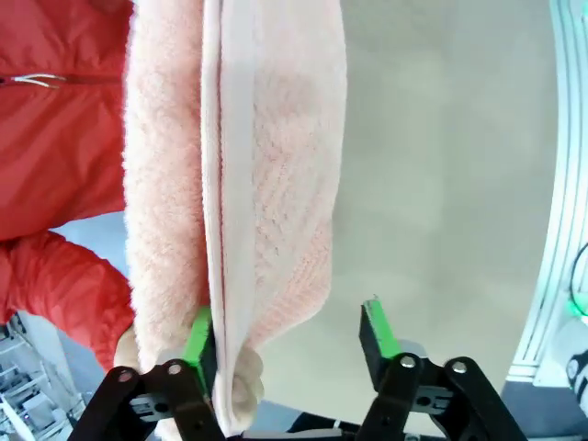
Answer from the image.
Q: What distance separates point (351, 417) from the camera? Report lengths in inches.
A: 24.2 inches.
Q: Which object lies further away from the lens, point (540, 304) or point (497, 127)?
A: Looks like point (540, 304).
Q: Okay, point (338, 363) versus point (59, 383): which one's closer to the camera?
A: The nearer one is point (338, 363).
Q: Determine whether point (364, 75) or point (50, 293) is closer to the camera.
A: point (50, 293)
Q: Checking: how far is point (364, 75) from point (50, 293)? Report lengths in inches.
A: They're about 21.8 inches apart.
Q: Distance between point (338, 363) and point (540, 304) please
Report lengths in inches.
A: 17.8 inches
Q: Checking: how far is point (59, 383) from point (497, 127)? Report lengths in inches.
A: 183.0 inches or so.
